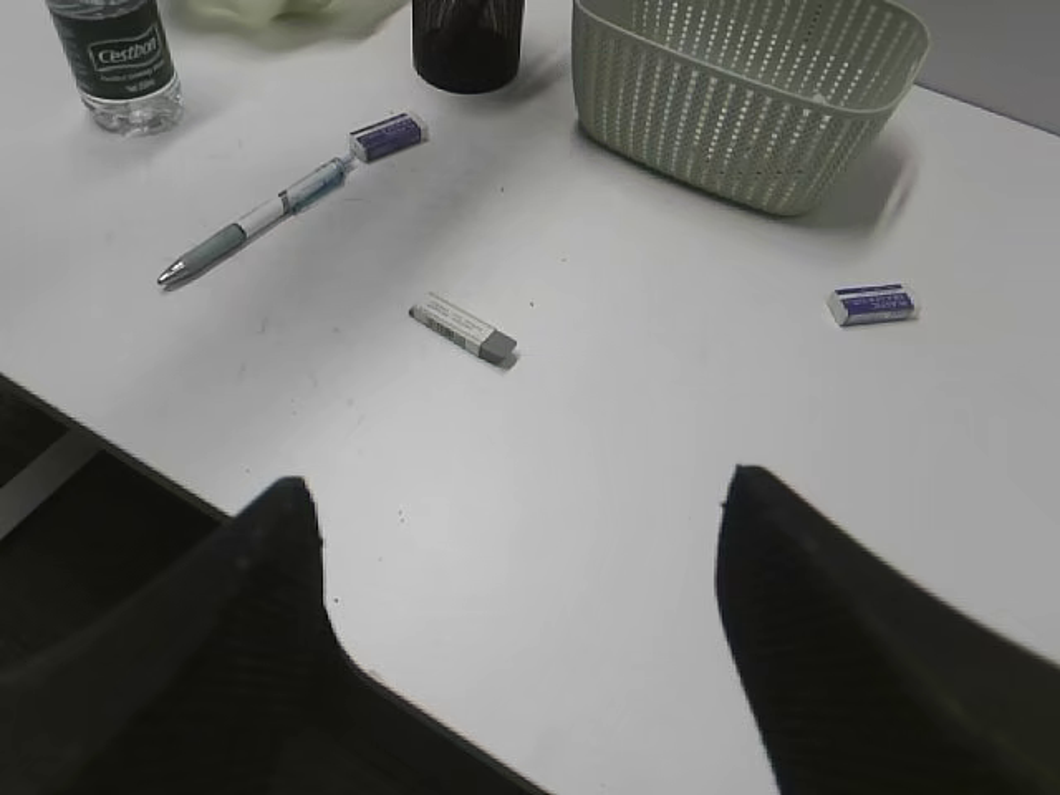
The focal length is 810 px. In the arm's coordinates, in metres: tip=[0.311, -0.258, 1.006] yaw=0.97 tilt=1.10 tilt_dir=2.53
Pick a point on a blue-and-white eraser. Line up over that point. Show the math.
Blue-and-white eraser: pixel (885, 302)
Where the gripper would land: below the image
Error right in the image ≈ 0.218 m
Error up in the image ≈ 0.261 m
Image right, in the arm's axes = (cos(yaw), sin(yaw)) = (cos(0.97), sin(0.97)) = (0.565, 0.825)
Image up, in the arm's axes = (-sin(yaw), cos(yaw)) = (-0.825, 0.565)
Move = error right × image right + error up × image up = 0.218 × (0.565, 0.825) + 0.261 × (-0.825, 0.565) = (-0.092, 0.327) m
Goal = tip + move = (0.311, -0.258) + (-0.092, 0.327) = (0.219, 0.069) m
Length of the move = √((-0.092)² + 0.327²) = 0.340 m
Already lined up (within 0.02 m)? 0.340 ≥ 0.02, so no
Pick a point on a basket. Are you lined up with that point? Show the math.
Basket: pixel (749, 100)
Where the gripper would land: below the image
Error right in the image ≈ 0.135 m
Error up in the image ≈ 0.344 m
Image right, in the arm's axes = (cos(yaw), sin(yaw)) = (cos(0.97), sin(0.97)) = (0.565, 0.825)
Image up, in the arm's axes = (-sin(yaw), cos(yaw)) = (-0.825, 0.565)
Move = error right × image right + error up × image up = 0.135 × (0.565, 0.825) + 0.344 × (-0.825, 0.565) = (-0.208, 0.306) m
Goal = tip + move = (0.311, -0.258) + (-0.208, 0.306) = (0.103, 0.048) m
Length of the move = √((-0.208)² + 0.306²) = 0.370 m
Lined up (within 0.02 m)? 0.370 ≥ 0.02, so no
